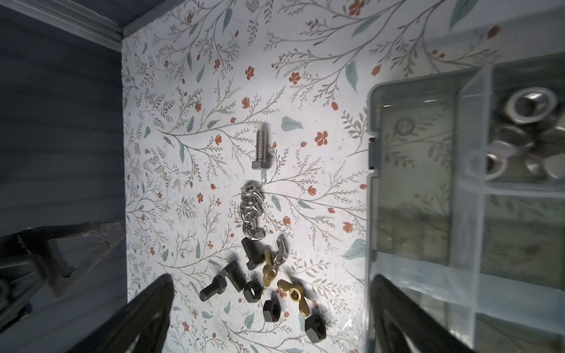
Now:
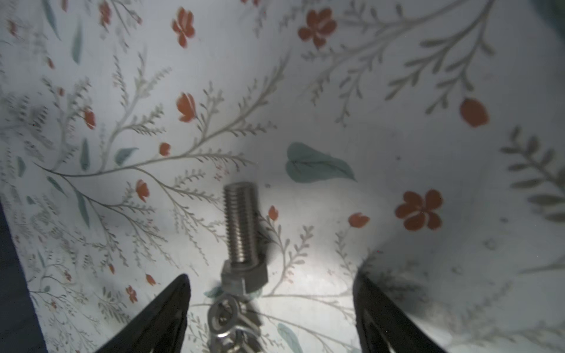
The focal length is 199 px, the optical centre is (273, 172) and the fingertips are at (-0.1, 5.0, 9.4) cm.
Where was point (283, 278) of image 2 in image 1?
[276, 173]
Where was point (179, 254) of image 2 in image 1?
[231, 169]
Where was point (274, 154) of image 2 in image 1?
[277, 120]
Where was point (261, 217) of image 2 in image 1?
[270, 147]
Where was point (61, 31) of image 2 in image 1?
[193, 68]
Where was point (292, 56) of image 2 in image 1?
[286, 86]
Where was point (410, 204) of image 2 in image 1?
[318, 136]
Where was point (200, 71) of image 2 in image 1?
[253, 89]
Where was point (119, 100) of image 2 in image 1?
[215, 99]
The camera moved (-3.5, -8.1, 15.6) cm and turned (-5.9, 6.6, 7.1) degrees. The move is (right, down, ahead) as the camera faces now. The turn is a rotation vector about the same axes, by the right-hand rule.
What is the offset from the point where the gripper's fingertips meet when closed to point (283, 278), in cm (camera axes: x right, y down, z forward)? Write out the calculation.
Same point in image 1: (276, 173)
Lens distortion: small
Corrected for the turn = (276, 173) rotated by (5.9, -6.6, -7.1) degrees = (252, 153)
Shift in y = 153 - 278 = -125 px
Pixels from centre = 153 - 172 = -19 px
Depth = (focal length * move down - pixels from centre * move ahead) / shift = (199 * (-8.1) - (-19) * 15.6) / (-125) = (-1611.9 - (-296.4)) / (-125) = -1315.5 / (-125) = 10.5 cm
Right of the camera ~ 0.6 cm
Down from the camera ~ 5.3 cm
Offset = (right, down, depth) - fingertips = (0.6, 5.3, 10.5) - (-0.1, 5.0, 9.4) = (0.7, 0.3, 1.1) cm
Would the fingertips close on that exact spot? maybe
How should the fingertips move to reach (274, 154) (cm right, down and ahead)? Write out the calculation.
Same point in image 1: (277, 120)
Lens distortion: small, but non-square pixels can throw off triangulation
Depth by eye ~ 10.0 cm
Right of the camera = (x - centre x) * depth / focal length = (274 - 273) * 10.0 / 199 = 0.1 cm
Down from the camera = (y - centre y) * depth / focal length = (154 - 172) * 10.0 / 199 = -0.9 cm
Offset = (right, down, depth) - fingertips = (0.1, -0.9, 10.0) - (-0.1, 5.0, 9.4) = (0.2, -5.9, 0.6) cm
Would the fingertips close on that exact spot? no
